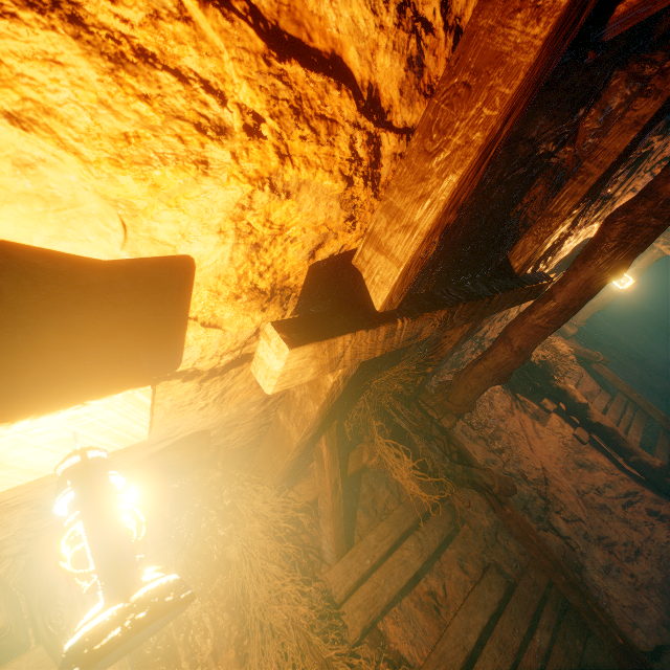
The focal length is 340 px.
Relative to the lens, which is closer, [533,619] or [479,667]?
[479,667]

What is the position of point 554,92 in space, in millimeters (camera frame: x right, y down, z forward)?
(1297, -1433, 1980)

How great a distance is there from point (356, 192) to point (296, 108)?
1.32 feet

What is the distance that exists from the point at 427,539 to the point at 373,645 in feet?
3.45

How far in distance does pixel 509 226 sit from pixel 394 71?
2403 mm

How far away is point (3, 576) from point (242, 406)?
161 centimetres

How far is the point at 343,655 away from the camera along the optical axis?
7.40 ft

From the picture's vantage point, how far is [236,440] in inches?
113

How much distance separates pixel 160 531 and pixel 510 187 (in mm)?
3720

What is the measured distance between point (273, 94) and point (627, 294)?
2333 centimetres

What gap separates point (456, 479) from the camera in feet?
12.1

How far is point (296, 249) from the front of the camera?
1432 millimetres

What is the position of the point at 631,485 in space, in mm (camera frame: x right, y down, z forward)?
(5042, 2552, 5691)

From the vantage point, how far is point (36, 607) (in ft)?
6.36

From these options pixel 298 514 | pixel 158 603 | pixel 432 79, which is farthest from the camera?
pixel 298 514

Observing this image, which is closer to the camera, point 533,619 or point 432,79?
point 432,79

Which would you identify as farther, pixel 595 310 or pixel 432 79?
pixel 595 310

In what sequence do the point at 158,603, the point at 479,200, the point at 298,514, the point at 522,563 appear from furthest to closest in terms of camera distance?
1. the point at 522,563
2. the point at 298,514
3. the point at 479,200
4. the point at 158,603

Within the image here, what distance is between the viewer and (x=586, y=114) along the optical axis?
2.47 meters

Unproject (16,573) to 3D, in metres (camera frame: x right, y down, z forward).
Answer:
(-1.93, 1.44, 2.02)

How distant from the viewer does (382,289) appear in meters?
1.53

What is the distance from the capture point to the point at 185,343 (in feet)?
4.64

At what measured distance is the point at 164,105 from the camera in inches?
32.4
